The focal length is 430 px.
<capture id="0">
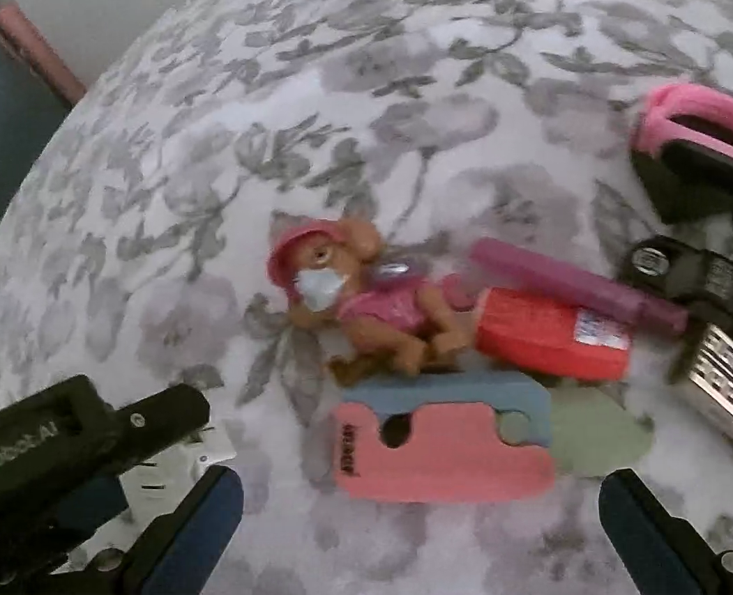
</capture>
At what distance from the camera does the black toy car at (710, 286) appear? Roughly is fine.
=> 4 in
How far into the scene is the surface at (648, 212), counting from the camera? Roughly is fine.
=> 6 in
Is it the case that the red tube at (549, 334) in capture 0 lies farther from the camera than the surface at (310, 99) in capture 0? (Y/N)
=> N
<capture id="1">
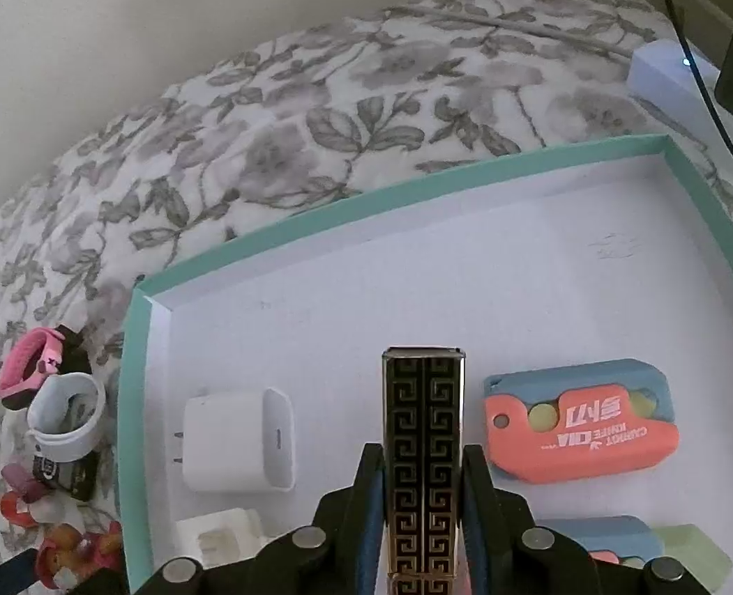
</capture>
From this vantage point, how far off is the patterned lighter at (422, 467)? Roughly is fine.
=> 4 in
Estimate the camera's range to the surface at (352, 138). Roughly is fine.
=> 10 in
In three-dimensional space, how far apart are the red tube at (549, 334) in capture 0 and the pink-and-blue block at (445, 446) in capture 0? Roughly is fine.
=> 2 in
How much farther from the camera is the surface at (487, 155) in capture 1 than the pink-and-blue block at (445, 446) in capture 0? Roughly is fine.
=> 4 in
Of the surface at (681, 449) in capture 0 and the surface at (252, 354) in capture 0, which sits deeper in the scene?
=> the surface at (252, 354) in capture 0
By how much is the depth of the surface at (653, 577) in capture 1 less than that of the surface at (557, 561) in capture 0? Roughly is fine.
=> 2 in
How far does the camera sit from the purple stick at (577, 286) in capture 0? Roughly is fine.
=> 5 in
